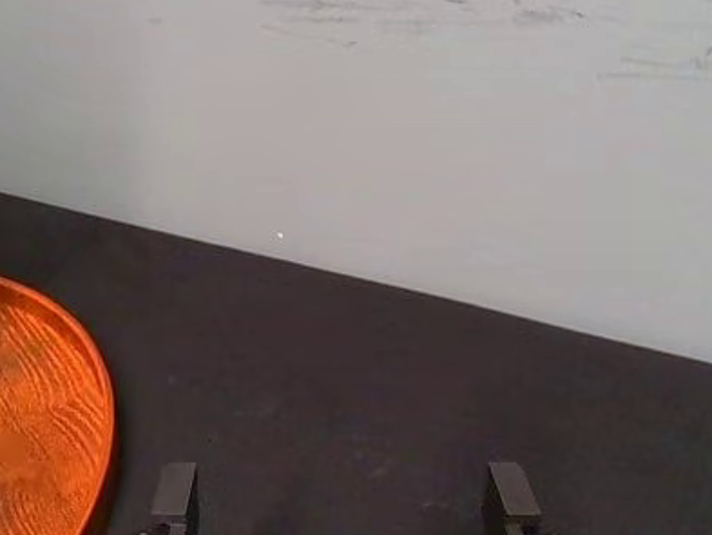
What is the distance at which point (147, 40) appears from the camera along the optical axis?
0.44 meters

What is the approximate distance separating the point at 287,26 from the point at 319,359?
18.8 centimetres

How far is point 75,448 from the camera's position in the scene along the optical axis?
301 mm

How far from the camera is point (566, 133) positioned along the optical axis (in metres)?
0.37

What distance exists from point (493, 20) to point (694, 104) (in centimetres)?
10.3

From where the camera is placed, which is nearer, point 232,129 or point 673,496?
point 673,496

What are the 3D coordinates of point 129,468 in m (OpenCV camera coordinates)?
(-0.096, 0.086, 0.298)

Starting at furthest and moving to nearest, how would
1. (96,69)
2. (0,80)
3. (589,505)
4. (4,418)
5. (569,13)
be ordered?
(0,80)
(96,69)
(569,13)
(4,418)
(589,505)

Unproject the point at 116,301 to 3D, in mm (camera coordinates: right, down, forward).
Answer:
(-141, 20, 413)

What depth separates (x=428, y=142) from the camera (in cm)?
40.0

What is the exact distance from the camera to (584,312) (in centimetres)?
41.0

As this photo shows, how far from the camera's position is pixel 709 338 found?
39.0 centimetres

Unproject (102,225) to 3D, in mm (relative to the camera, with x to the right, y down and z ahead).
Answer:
(-181, -30, 499)

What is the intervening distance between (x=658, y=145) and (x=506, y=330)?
0.12 m

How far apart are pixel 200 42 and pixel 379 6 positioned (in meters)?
0.12

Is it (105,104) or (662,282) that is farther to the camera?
(105,104)

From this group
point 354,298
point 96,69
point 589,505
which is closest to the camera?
point 589,505

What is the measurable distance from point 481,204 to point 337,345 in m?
0.11

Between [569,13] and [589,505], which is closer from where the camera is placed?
[589,505]

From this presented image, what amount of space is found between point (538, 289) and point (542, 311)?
0.56 inches

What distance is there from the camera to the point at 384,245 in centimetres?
43.9

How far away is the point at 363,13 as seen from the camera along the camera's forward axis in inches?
15.07

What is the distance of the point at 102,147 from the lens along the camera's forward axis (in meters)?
0.49
